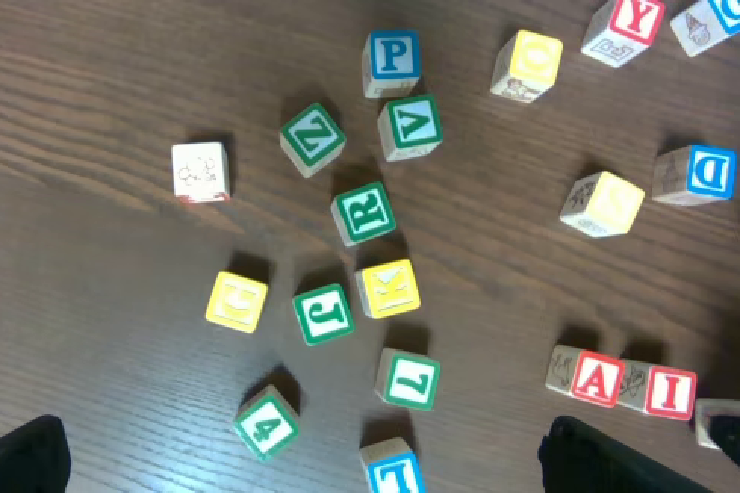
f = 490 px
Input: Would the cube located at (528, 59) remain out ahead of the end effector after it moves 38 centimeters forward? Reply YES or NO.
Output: NO
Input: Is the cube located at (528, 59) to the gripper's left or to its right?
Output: right
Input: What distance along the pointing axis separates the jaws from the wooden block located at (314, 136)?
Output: 228 millimeters
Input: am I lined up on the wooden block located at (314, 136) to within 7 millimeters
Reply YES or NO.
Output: NO
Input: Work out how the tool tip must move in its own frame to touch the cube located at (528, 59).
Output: right 140 millimeters; up 58 millimeters; forward 256 millimeters
